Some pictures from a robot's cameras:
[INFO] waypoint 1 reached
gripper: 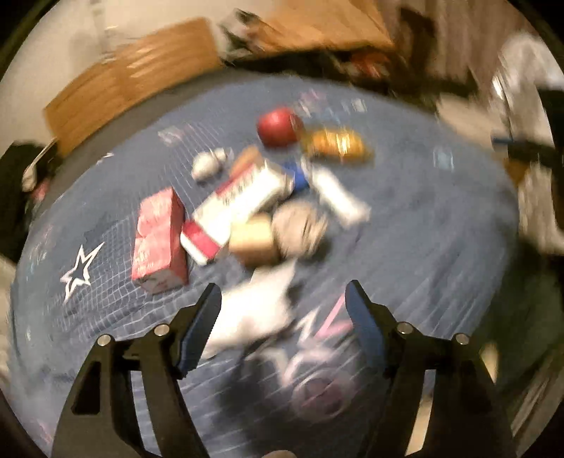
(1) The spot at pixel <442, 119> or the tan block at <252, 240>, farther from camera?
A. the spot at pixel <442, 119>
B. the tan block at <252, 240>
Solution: A
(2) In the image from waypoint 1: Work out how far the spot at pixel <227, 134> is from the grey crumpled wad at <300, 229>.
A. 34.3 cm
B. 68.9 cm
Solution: A
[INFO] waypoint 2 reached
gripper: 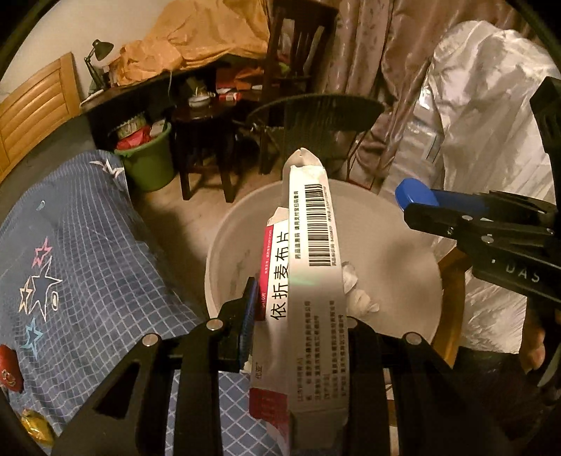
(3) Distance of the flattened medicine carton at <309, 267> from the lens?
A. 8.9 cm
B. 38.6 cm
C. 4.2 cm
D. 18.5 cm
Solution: A
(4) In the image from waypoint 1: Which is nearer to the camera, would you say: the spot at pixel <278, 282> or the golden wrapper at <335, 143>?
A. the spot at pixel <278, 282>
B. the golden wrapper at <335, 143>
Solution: A
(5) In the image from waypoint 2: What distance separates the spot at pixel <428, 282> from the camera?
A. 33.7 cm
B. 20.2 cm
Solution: B
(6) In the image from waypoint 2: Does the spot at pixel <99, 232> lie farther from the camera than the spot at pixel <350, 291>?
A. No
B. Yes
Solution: A
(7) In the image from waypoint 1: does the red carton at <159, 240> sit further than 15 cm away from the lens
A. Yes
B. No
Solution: A
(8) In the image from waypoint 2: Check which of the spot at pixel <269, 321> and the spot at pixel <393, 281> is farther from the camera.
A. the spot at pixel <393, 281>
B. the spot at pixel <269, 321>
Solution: A
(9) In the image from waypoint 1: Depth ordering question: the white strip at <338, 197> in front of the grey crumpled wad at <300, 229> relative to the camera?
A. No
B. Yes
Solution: A
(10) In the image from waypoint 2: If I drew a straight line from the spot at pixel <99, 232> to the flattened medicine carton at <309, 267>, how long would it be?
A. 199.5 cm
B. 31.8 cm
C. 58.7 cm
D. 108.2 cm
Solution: B
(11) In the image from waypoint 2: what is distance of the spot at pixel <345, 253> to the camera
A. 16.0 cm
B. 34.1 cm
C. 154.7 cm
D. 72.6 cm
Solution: B
